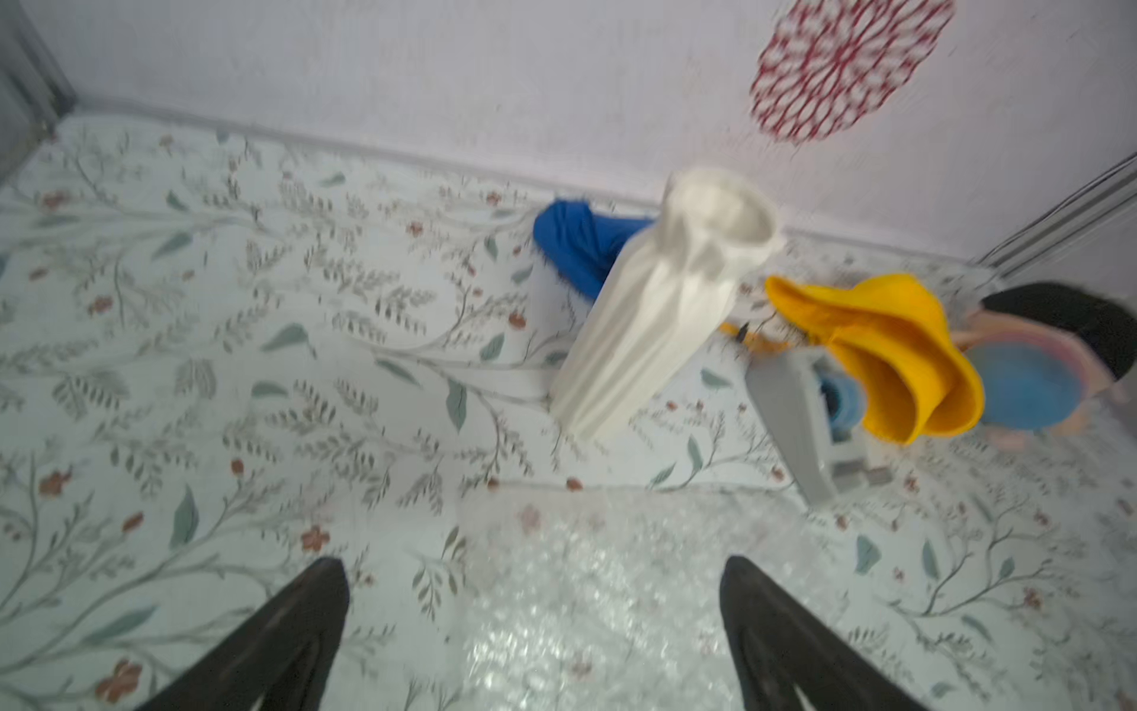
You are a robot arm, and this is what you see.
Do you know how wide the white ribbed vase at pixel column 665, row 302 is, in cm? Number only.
5.4
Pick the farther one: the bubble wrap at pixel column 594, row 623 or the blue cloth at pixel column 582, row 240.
blue cloth
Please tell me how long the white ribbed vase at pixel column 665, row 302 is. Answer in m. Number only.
0.181
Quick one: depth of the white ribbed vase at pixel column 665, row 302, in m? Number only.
0.182
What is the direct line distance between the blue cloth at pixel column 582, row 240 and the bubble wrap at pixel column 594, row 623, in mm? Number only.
272
